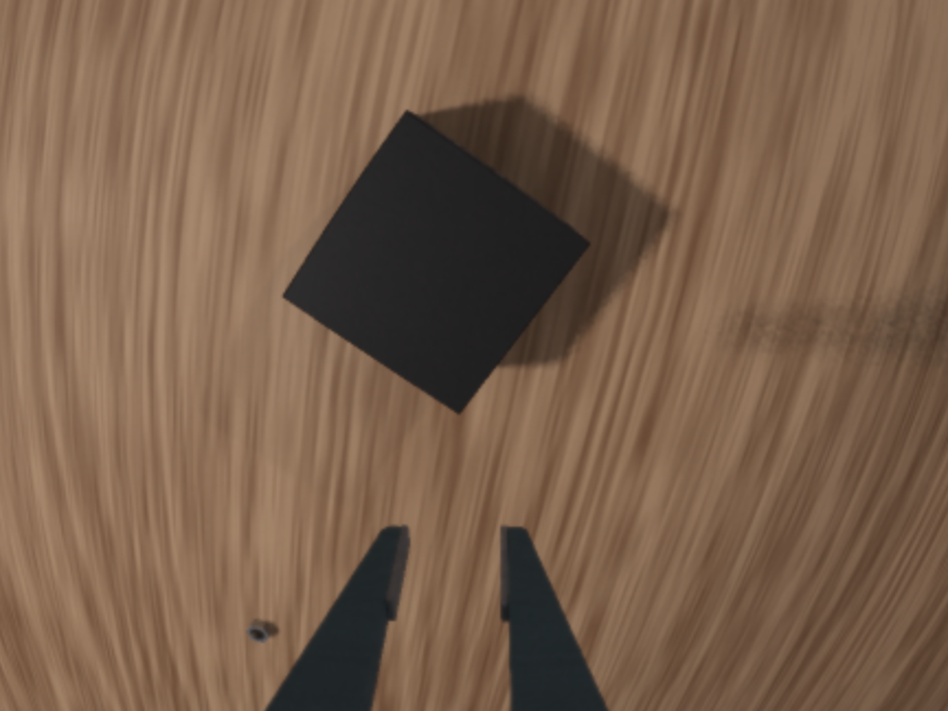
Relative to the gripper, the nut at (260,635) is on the left.
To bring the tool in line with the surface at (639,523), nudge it right.
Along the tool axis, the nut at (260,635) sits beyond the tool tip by 4.1 inches.
